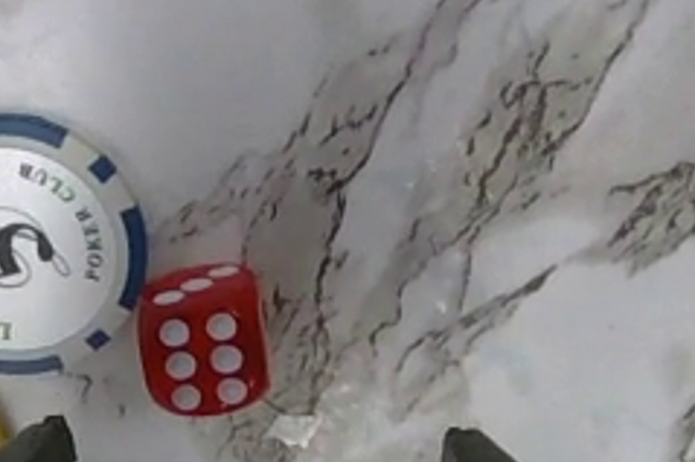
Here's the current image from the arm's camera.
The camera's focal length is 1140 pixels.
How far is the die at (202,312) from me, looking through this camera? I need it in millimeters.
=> About 159 mm.
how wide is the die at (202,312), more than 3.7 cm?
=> No.
